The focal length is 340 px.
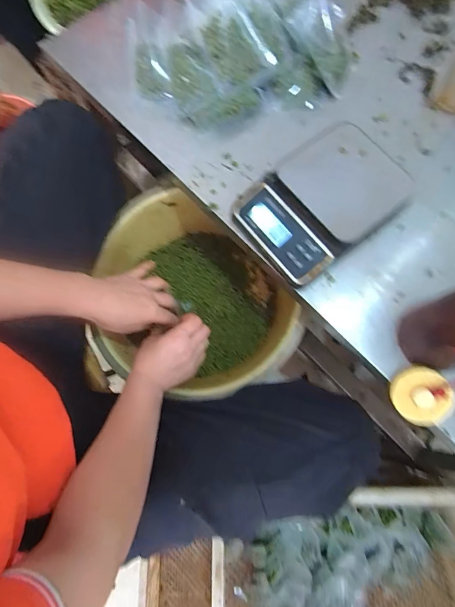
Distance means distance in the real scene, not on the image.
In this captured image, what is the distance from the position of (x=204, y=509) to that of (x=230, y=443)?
75 mm

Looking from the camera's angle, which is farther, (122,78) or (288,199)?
(122,78)

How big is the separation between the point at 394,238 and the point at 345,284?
106 mm

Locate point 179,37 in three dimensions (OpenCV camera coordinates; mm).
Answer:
(-72, -395, 522)

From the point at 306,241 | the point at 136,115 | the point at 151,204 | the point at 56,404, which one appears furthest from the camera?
the point at 151,204

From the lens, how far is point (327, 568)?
0.536m

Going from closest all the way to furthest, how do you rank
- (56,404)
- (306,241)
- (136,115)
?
(56,404) → (306,241) → (136,115)

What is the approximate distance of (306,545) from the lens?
1.823ft

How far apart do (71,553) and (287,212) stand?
1.418ft

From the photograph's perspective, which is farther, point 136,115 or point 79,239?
point 136,115

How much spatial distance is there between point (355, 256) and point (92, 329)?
427mm

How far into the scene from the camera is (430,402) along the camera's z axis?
400 mm

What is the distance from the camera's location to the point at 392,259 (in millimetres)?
490

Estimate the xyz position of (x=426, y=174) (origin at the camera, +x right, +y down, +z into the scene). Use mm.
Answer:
(309, -200, 543)

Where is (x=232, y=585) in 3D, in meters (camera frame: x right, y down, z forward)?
(0.009, 0.494, 0.577)

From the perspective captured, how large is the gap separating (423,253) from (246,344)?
0.324 m

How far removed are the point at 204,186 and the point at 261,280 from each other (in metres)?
0.252

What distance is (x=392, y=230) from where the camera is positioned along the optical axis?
19.74 inches

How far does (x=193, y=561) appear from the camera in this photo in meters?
0.635

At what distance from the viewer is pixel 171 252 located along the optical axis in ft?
2.260

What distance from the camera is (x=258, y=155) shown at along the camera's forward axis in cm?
51.6

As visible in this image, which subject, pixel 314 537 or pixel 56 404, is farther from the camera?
pixel 314 537

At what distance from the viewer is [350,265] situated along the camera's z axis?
479 mm
